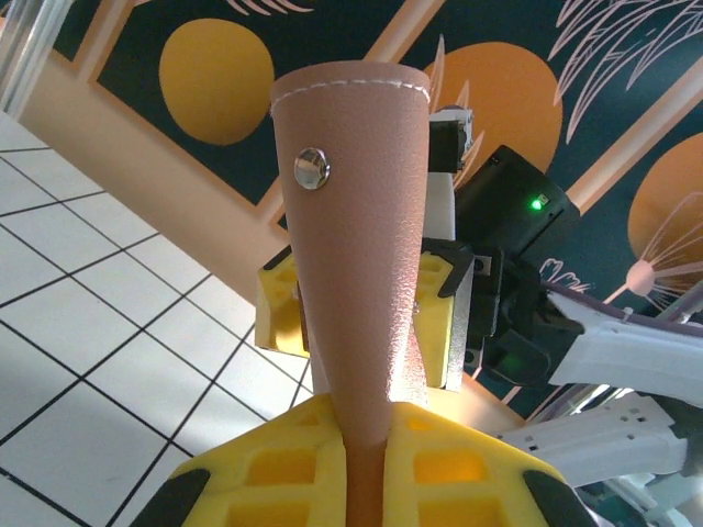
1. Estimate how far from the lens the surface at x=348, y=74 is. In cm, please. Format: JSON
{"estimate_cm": 6.7}
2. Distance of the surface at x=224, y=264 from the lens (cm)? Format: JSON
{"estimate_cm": 72.4}
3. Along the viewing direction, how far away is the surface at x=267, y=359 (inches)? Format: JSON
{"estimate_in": 23.6}
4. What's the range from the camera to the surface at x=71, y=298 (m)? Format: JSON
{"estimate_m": 0.459}
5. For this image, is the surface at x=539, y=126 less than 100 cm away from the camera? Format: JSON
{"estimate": true}
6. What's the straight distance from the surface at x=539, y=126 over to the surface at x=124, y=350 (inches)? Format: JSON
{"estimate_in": 23.8}
